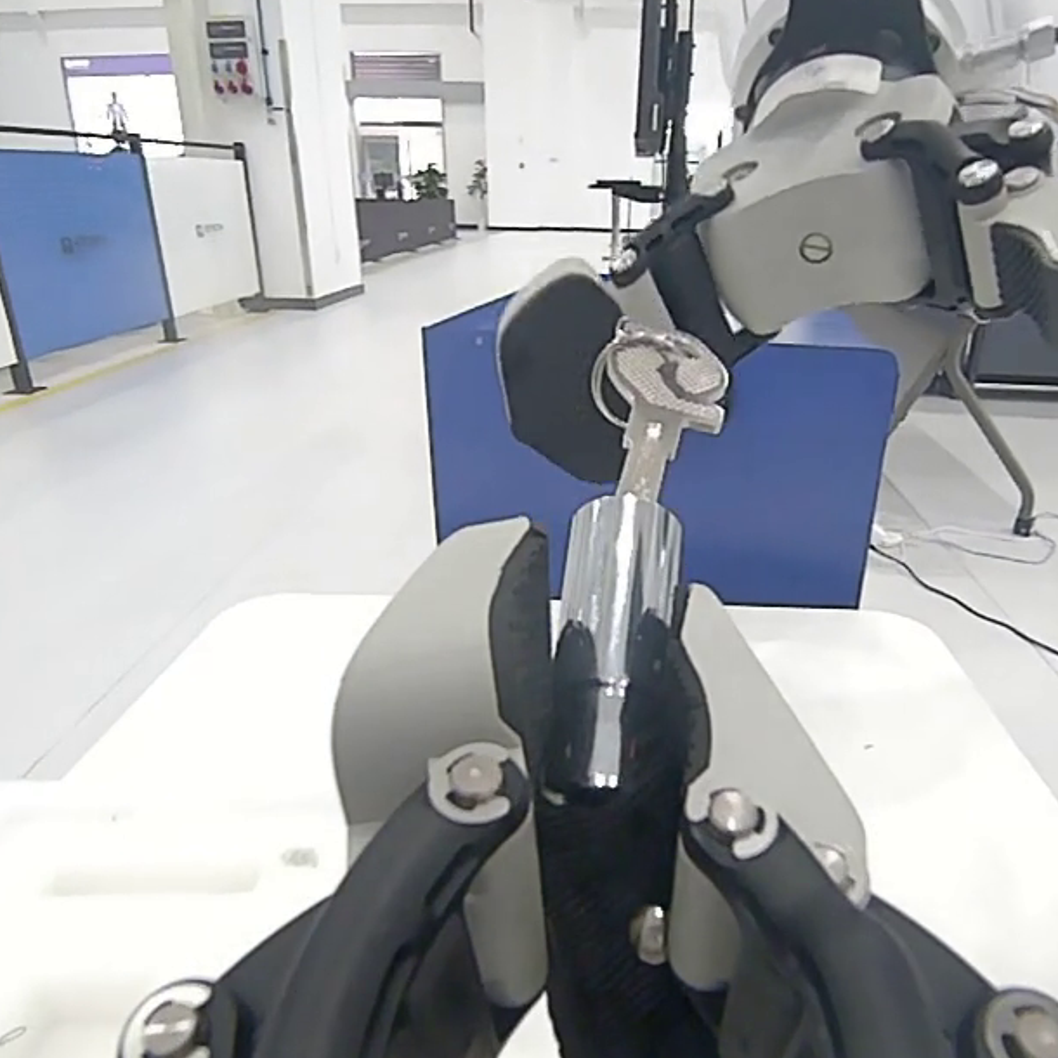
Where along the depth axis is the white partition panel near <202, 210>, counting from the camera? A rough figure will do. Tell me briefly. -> Roughly 524cm from the viewpoint.
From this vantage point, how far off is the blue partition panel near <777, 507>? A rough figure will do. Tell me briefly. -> Somewhere near 73cm.
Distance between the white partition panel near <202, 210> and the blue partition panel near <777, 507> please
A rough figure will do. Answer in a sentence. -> They're about 583cm apart.
